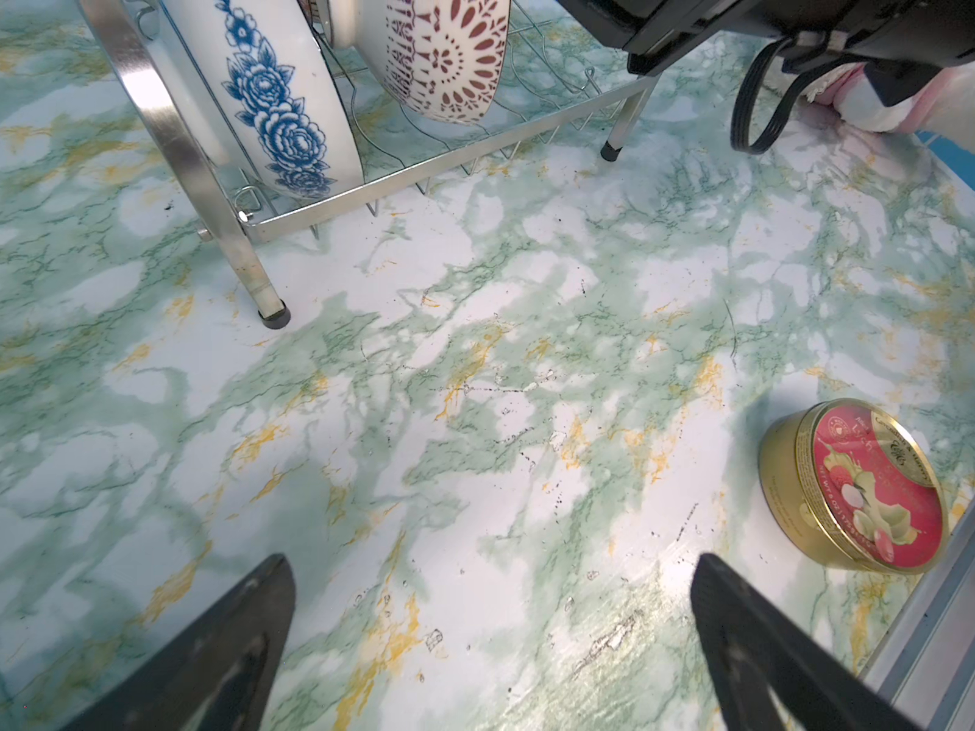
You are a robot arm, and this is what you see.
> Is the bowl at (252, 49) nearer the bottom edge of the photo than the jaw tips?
No.
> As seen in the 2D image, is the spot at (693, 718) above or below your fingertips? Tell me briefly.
The spot at (693, 718) appears below the fingertips in the 2D image.
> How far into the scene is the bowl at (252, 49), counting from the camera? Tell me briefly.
It's roughly 6.0 inches from the lens.
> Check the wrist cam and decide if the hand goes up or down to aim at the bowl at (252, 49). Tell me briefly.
I'd say up.
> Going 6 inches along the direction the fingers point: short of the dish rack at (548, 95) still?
yes
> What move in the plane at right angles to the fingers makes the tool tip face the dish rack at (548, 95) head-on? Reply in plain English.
2.4 inches to the right and 4.3 inches up in the gripper's frame.
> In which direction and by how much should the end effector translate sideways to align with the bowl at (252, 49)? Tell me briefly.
3.4 inches to the left, approximately.
